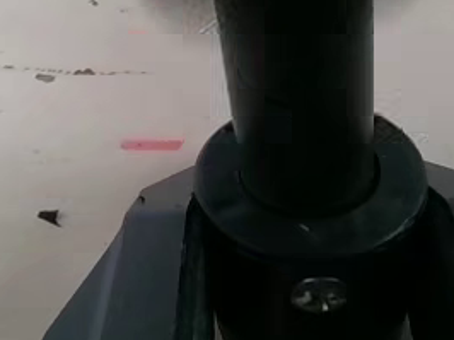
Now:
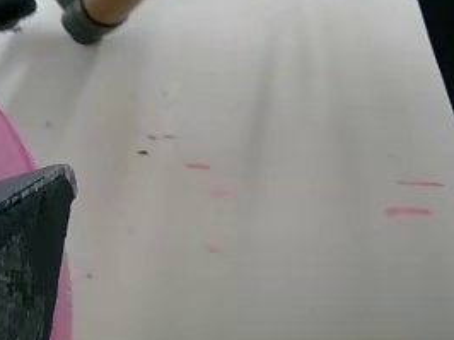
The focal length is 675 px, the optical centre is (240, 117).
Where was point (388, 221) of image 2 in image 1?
out of view
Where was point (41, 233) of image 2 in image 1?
on the gripper
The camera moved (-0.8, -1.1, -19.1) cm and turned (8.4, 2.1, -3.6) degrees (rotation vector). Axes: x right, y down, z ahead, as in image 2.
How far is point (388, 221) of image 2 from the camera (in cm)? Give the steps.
In image 1: out of view, so can't triangulate
Estimated depth ≈ 30.6 cm
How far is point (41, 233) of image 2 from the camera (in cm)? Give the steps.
In image 1: it moves with the camera, so can't triangulate
Estimated depth ≈ 8.7 cm
